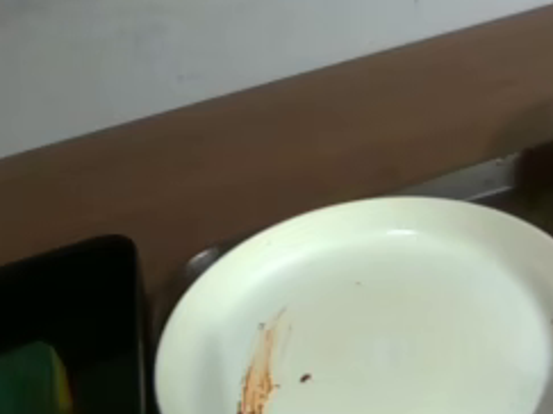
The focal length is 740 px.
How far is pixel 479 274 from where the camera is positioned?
1.164ft

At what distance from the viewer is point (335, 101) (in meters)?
0.557

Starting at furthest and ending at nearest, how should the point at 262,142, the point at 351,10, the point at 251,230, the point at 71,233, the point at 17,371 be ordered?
the point at 351,10
the point at 262,142
the point at 71,233
the point at 251,230
the point at 17,371

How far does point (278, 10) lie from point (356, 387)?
0.367m

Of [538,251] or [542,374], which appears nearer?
[542,374]

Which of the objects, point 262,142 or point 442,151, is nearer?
point 442,151

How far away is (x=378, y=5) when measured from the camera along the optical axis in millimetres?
603

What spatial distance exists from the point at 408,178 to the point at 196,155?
0.165 metres

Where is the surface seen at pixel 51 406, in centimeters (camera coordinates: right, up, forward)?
(-9.8, -8.6, 31.2)

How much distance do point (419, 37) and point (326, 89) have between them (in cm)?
10.3

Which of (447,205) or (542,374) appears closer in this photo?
(542,374)

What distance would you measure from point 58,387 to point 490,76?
0.365 meters

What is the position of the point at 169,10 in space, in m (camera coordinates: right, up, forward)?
(-0.087, 0.159, 0.587)

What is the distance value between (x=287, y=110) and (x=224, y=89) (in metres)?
0.086

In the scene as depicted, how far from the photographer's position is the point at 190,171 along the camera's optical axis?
1.703 ft

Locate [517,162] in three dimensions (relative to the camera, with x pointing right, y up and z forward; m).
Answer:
(0.133, 0.025, 0.424)

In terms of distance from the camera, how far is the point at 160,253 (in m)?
0.440

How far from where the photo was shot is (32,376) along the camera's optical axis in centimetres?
32.9

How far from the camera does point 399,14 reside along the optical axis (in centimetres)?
60.8

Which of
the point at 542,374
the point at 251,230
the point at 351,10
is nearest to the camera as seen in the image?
the point at 542,374

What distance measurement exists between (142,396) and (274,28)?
379 mm

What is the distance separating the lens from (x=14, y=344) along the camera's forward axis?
39.8 centimetres

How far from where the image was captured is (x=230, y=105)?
0.597m
